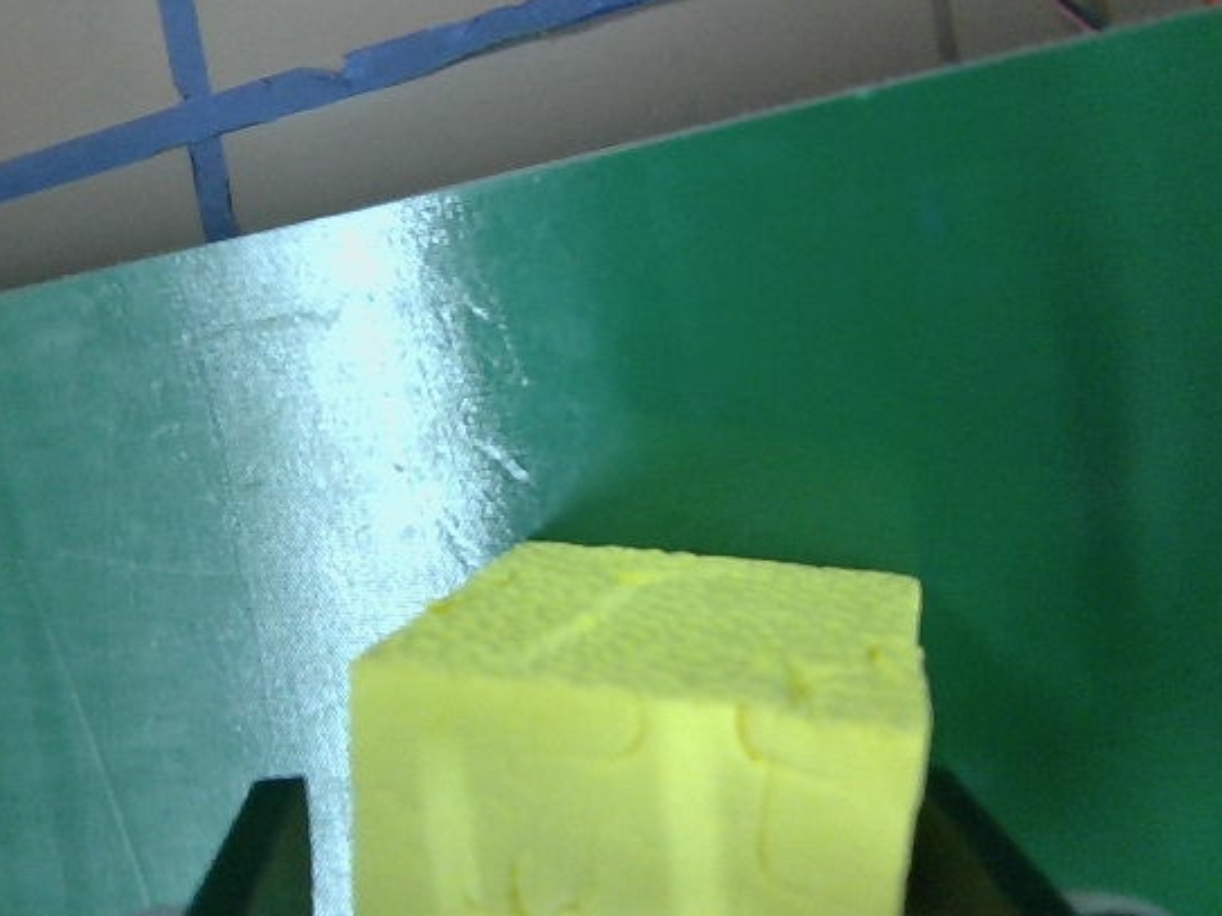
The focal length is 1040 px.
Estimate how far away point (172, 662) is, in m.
0.190
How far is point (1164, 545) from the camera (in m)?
0.136
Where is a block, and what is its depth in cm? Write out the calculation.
Pixel: (660, 775)
Endpoints: (349, 755), (928, 755)
Span in the image = 928 - 349 = 579 px
Physical span ≈ 6.3 cm
Depth = focal length × physical span / span in the image = 1040 × 6.3 / 579 = 11.3 cm
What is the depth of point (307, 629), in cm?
17.9
